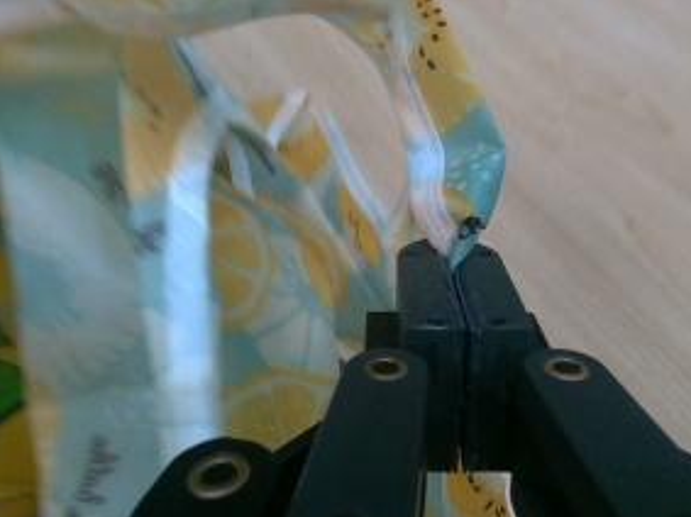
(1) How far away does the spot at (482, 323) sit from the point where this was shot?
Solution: approximately 7.8 centimetres
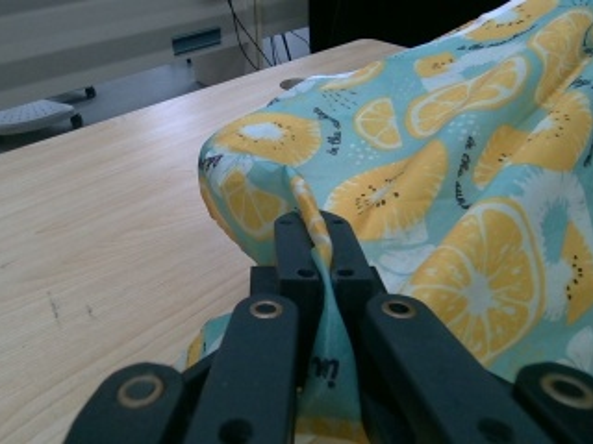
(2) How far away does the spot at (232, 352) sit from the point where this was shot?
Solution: approximately 6.0 centimetres
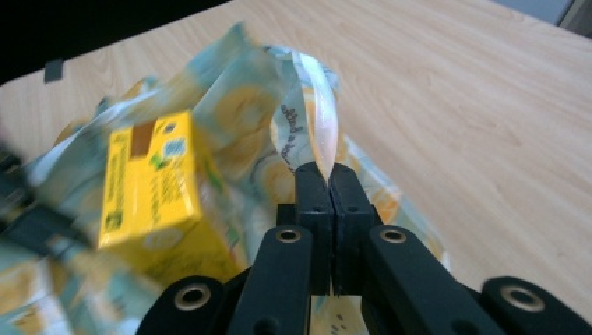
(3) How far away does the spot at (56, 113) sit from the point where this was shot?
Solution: approximately 33.1 centimetres
